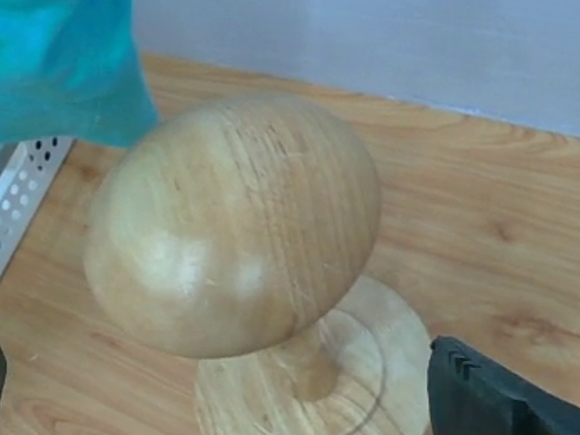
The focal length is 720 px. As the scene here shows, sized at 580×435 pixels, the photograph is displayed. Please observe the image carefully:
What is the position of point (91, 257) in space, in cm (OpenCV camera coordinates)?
(-8.0, 1.6, 28.6)

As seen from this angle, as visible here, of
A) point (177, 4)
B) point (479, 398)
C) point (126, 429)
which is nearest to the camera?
point (479, 398)

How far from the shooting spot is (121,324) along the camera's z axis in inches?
10.75

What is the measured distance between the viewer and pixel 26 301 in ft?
1.817

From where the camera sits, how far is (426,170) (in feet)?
1.748

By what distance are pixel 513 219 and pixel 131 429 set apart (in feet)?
0.963

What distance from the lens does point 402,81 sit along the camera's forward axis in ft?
1.815

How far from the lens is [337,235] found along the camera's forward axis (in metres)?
0.264

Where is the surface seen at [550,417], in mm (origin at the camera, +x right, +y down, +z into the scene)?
(36, 28, 100)

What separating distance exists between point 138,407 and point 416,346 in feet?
0.630

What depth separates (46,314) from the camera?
54.3cm

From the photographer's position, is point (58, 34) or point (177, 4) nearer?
point (58, 34)

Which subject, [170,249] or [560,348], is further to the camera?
[560,348]

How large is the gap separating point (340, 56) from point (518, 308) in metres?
0.230

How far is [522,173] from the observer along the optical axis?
1.681ft

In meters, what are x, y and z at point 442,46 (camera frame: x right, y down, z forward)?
(0.102, -0.115, 0.502)

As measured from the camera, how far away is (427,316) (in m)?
0.472

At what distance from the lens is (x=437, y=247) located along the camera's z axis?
0.497 m

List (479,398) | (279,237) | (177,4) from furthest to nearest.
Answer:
1. (177,4)
2. (279,237)
3. (479,398)

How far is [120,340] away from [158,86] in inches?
9.51

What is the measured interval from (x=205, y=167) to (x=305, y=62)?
328 millimetres

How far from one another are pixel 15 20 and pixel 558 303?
1.164ft

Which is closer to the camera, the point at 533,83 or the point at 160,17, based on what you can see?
the point at 533,83
